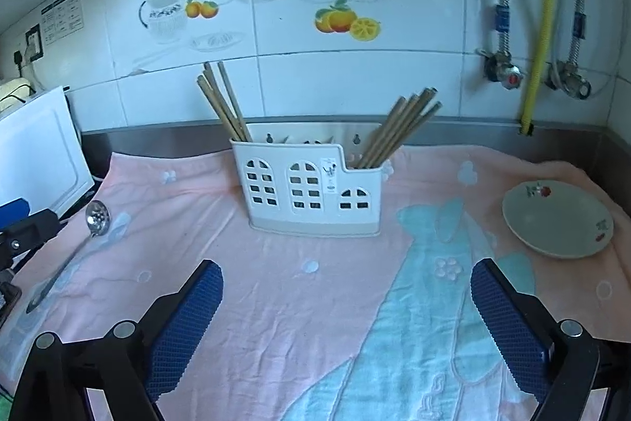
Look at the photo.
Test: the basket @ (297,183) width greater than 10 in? no
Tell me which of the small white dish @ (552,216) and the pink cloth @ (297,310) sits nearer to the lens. It looks like the pink cloth is nearer.
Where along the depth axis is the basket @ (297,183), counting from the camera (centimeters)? Estimated at 40.1 cm.
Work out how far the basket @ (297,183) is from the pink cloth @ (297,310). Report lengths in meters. Approximately 0.156 m.
